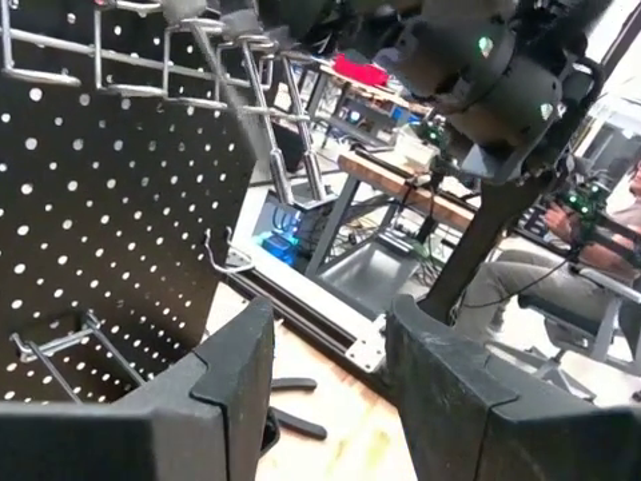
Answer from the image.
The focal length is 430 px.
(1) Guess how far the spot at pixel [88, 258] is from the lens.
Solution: 27.6 centimetres
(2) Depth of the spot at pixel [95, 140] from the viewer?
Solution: 24.0 centimetres
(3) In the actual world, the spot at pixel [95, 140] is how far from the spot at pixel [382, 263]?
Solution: 249.3 centimetres
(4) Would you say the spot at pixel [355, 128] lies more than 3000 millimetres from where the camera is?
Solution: Yes
